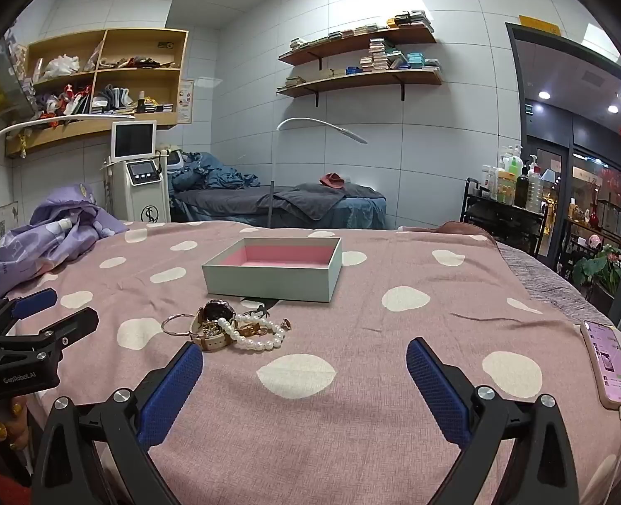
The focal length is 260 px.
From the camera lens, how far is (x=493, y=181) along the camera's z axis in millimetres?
803

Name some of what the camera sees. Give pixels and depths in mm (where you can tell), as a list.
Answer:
- watch [213,325]: 270 mm
- pearl bracelet [257,336]

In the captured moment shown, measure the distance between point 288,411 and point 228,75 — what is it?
10.625 feet

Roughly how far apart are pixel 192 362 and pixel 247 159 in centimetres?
258.4

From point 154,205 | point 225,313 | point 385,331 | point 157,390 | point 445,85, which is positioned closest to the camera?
point 157,390

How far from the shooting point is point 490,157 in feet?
3.523

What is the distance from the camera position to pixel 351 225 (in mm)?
1144

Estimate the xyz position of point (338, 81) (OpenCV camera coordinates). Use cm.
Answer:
(19.1, -116.3, 143.6)

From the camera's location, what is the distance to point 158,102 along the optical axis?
59.87 inches

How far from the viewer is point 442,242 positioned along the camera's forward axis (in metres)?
0.530

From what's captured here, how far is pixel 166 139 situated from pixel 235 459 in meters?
3.111

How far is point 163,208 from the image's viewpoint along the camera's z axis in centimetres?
150.9

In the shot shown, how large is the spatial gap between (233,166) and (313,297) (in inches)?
102.18

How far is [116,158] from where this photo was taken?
1.240 m

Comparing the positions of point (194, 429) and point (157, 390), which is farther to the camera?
point (194, 429)

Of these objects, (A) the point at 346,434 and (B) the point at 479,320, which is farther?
(B) the point at 479,320

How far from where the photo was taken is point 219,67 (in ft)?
7.902

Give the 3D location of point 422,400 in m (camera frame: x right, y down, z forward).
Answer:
(0.087, 0.112, 0.157)
